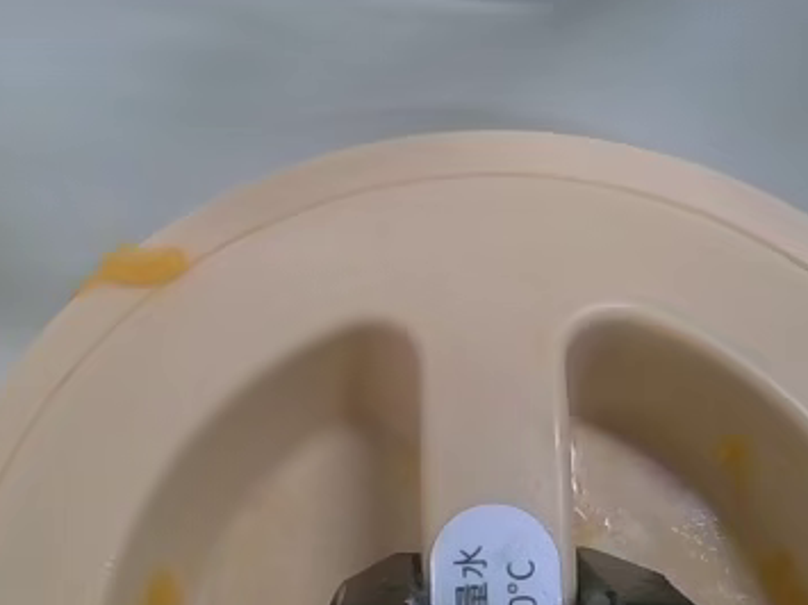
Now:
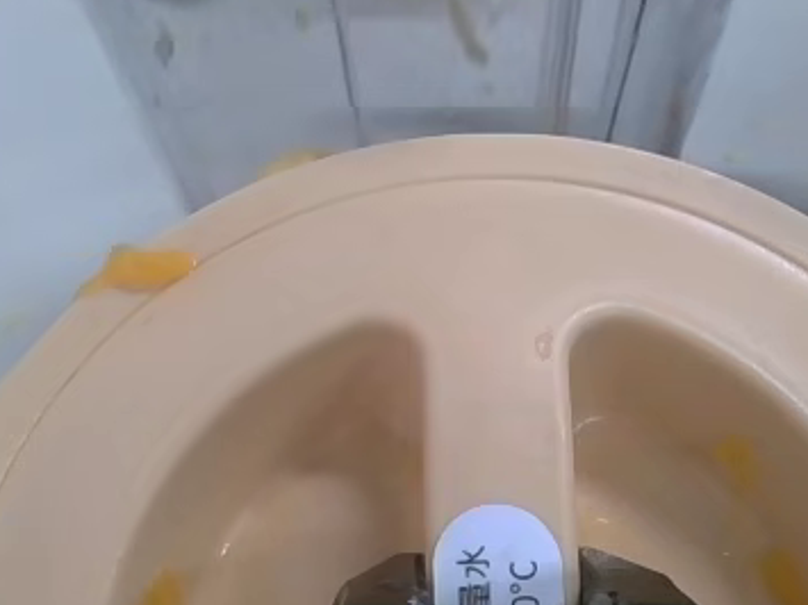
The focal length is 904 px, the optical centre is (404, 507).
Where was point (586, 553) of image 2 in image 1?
moved
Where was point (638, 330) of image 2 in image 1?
moved
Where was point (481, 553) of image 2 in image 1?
moved
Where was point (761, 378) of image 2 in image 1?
moved
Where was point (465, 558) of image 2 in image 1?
moved
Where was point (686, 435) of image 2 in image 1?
moved
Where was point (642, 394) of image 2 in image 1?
moved
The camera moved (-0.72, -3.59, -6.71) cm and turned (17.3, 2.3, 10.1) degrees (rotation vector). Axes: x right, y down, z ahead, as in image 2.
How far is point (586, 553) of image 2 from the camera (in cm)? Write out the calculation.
Match in image 1: it moved, so can't triangulate
Depth by eye ~ 9.8 cm
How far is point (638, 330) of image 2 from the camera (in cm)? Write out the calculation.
Match in image 1: it moved, so can't triangulate
Depth by eye ~ 10.8 cm
